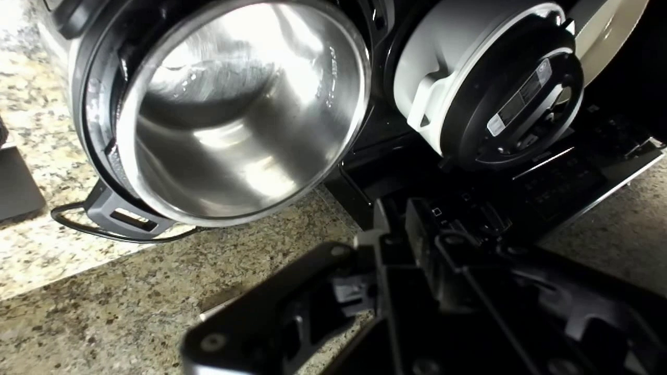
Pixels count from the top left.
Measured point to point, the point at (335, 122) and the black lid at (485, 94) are 209 mm apart.
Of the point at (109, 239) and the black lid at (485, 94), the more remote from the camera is the point at (109, 239).
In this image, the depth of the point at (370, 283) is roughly 101 mm.
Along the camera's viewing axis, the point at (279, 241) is 658 mm out.
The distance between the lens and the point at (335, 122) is 365 mm.
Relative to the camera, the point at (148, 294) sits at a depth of 552 mm.
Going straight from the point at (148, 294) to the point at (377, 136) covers 437 mm.
